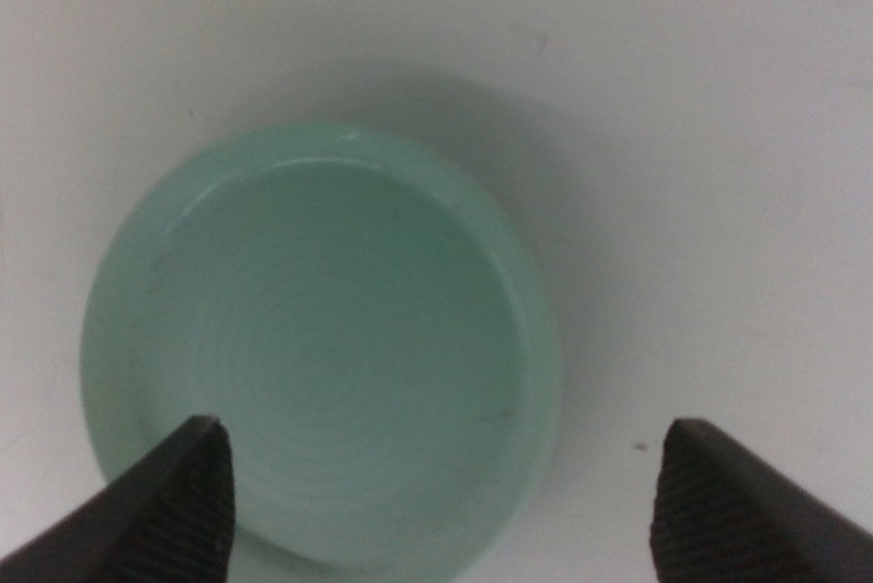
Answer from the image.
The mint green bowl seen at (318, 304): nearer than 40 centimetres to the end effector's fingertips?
Yes.
